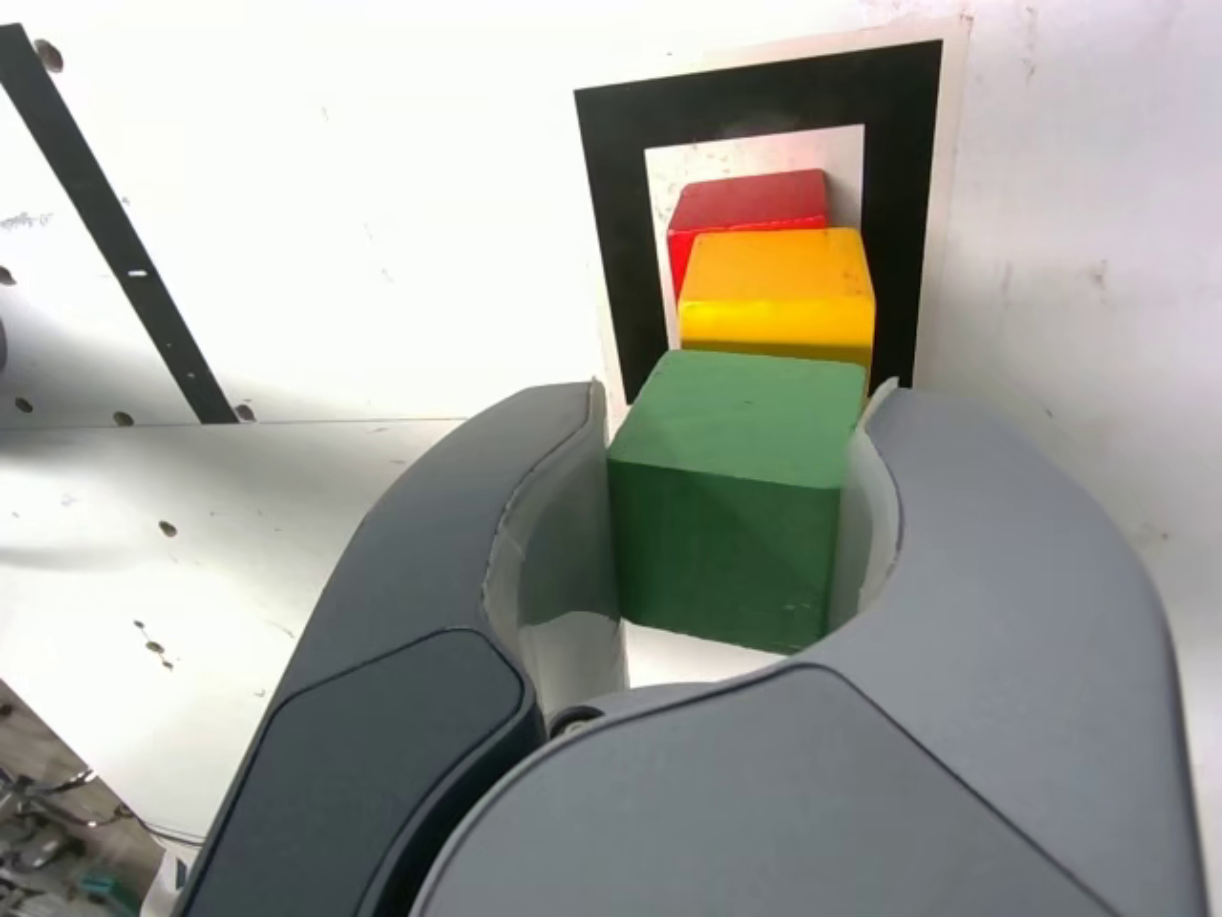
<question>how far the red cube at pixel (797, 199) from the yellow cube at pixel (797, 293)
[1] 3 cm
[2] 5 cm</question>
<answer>[2] 5 cm</answer>
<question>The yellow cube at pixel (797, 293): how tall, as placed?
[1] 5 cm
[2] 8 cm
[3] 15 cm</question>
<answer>[2] 8 cm</answer>
